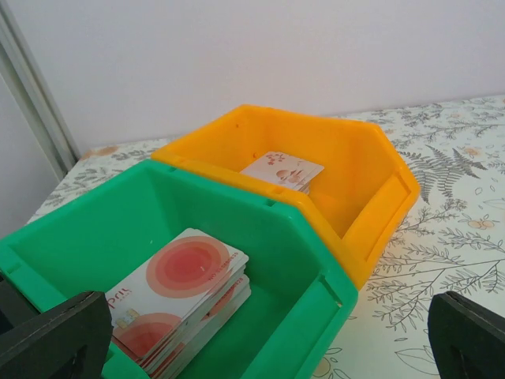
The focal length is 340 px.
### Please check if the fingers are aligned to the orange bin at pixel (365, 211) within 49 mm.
No.

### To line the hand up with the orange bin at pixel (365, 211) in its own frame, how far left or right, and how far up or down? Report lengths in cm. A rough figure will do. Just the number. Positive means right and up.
(7, -4)

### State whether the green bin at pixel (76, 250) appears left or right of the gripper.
left

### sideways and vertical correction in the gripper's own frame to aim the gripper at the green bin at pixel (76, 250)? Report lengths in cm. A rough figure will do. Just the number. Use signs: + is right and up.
(-13, -6)

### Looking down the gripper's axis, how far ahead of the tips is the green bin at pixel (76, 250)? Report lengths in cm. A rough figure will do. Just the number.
11

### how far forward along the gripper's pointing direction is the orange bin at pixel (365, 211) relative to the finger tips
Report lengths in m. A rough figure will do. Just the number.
0.14

